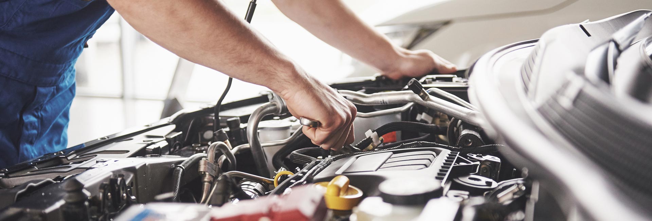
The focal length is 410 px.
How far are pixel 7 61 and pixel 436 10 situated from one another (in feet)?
6.58

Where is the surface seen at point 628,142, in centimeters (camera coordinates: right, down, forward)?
(24, 2, 32)

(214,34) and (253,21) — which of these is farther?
(253,21)

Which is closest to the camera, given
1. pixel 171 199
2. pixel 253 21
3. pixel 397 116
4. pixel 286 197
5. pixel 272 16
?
pixel 286 197

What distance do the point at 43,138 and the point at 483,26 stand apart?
200 centimetres

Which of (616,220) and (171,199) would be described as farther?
(171,199)

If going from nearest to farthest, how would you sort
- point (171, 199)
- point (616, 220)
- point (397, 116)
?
point (616, 220)
point (171, 199)
point (397, 116)

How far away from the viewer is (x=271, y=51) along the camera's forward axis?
73 cm

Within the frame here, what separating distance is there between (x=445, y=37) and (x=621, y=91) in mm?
1980

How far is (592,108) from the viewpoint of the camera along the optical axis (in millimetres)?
342

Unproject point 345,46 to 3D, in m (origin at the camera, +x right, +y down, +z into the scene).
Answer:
(0.07, -0.22, 1.44)

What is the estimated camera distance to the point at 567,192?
310mm

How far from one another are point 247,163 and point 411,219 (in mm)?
594

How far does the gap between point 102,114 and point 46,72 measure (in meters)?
5.99

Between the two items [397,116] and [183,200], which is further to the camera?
[397,116]

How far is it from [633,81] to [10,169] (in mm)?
902

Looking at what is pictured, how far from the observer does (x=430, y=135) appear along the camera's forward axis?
997 millimetres

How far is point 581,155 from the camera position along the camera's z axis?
1.13 ft

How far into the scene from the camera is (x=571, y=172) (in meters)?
0.31

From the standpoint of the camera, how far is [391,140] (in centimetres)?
99

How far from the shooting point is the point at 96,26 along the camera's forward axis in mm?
1128

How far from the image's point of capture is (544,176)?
1.10ft

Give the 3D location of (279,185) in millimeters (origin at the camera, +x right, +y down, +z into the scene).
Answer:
(-71, 115, 629)
